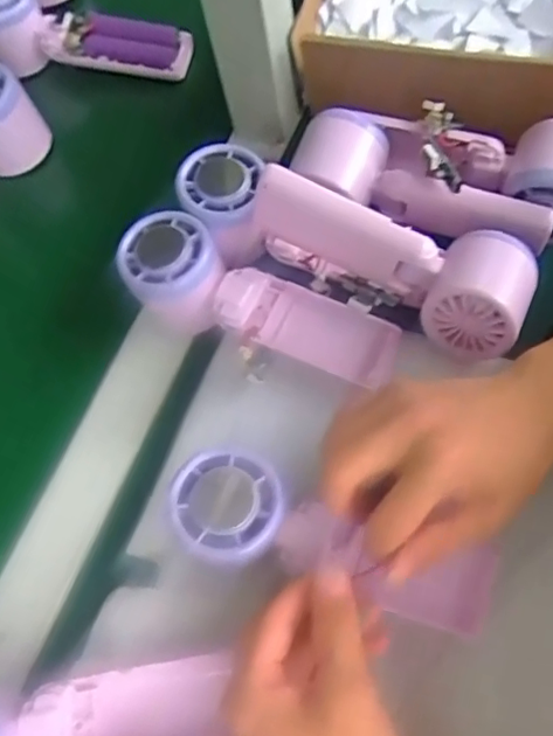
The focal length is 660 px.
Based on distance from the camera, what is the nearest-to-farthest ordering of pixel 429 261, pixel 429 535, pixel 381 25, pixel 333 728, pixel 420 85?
pixel 333 728 < pixel 429 535 < pixel 429 261 < pixel 420 85 < pixel 381 25

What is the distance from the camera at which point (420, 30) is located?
0.47 metres

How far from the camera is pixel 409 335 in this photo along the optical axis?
382 mm

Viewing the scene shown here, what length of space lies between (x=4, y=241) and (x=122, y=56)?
16.4cm

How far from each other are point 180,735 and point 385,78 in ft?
1.32

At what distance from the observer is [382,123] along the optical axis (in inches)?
16.74

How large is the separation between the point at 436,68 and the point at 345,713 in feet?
1.20

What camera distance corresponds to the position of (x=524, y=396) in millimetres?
304

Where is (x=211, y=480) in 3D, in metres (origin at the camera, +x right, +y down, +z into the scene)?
(-0.031, 0.055, 0.319)

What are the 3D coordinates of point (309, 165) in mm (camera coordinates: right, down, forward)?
(24, -135, 453)

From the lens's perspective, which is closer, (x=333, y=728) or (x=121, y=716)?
(x=333, y=728)

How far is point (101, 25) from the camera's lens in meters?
0.52

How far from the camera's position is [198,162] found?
1.360 ft

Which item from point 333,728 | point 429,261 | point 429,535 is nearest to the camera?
point 333,728

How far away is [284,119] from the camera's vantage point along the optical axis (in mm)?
470

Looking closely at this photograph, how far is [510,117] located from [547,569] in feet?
0.95

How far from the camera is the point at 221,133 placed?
532mm

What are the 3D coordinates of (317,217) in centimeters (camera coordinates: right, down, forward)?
(2.4, -8.3, 37.5)

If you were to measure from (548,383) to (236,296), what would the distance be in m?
0.18

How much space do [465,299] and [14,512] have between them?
43.6cm

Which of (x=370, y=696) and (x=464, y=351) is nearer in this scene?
(x=370, y=696)

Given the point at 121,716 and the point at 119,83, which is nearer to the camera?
the point at 121,716

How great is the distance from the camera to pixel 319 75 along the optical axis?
1.479 feet
